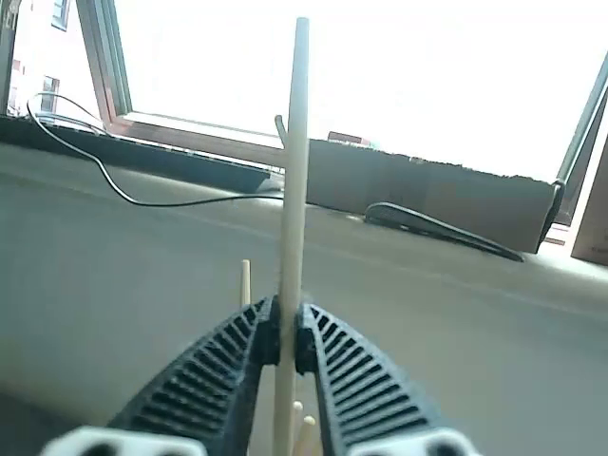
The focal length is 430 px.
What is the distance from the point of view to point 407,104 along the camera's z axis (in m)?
0.671

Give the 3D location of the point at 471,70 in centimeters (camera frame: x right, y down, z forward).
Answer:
(22.5, -22.7, 61.8)

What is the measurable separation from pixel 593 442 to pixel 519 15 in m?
0.509

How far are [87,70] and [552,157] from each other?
0.796 meters

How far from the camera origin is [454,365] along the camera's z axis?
1.087ft

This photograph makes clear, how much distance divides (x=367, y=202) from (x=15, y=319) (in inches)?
15.31

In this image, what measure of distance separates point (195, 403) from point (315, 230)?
0.241m

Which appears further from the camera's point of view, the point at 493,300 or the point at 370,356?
the point at 493,300

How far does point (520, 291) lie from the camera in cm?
29.1

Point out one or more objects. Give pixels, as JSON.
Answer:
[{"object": "bright window", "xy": [427, 66]}]

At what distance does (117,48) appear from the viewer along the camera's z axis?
2.548 ft

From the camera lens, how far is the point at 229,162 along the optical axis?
35.5cm

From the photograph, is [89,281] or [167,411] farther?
[89,281]

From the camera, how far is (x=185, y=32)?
2.408 ft

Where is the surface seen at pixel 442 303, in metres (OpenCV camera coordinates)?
(0.097, 0.057, 0.326)

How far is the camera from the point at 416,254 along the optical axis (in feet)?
0.993

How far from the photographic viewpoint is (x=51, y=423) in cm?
43.3

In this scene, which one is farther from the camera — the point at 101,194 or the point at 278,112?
the point at 278,112
